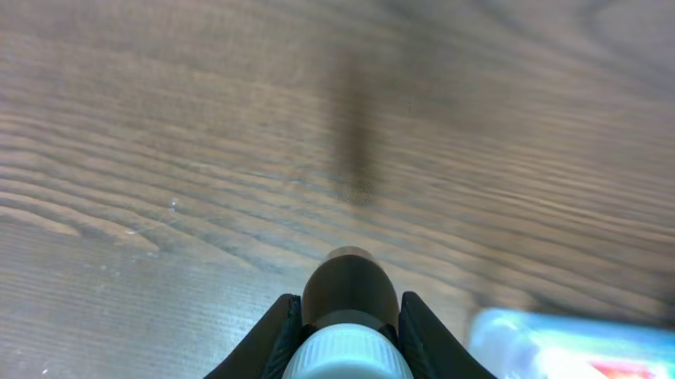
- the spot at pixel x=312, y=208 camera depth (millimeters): 261
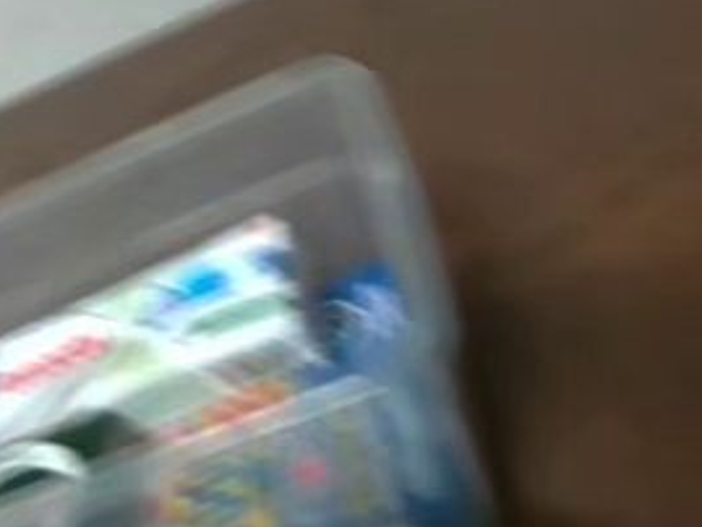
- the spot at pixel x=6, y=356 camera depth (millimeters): 295
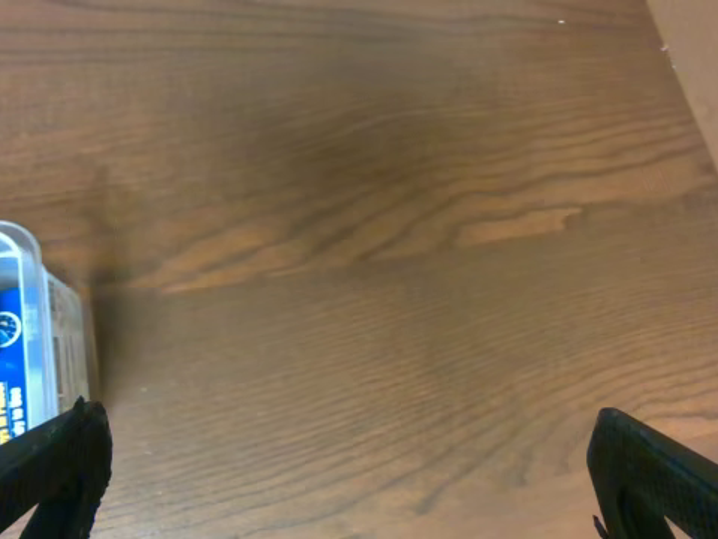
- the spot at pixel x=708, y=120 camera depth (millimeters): 464
